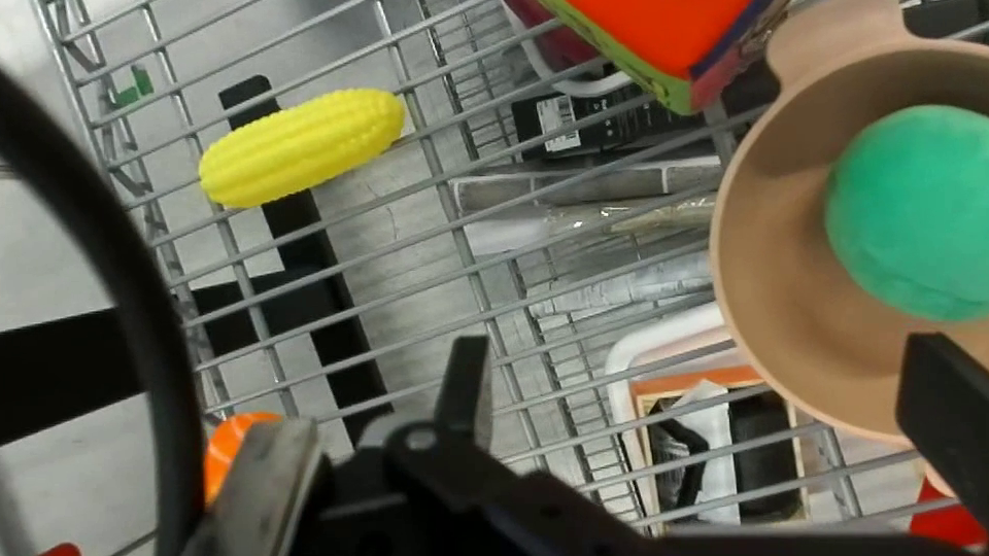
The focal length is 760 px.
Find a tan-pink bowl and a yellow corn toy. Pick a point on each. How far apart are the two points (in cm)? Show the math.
Tan-pink bowl: at (791, 313), depth ≈ 27.5 cm
Yellow corn toy: at (304, 146), depth ≈ 29.1 cm
Gap across the image ≈ 19.4 cm
Depth gap = 29.1 - 27.5 = 1.6 cm
Straight-line distance = √(gap across the image² + depth gap²) = √(19.4² + 1.6²) = 19.5 cm
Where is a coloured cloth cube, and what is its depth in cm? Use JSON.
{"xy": [670, 4], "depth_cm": 20.8}
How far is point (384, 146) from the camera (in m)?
0.302
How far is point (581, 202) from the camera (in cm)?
84.9
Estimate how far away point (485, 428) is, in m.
0.127
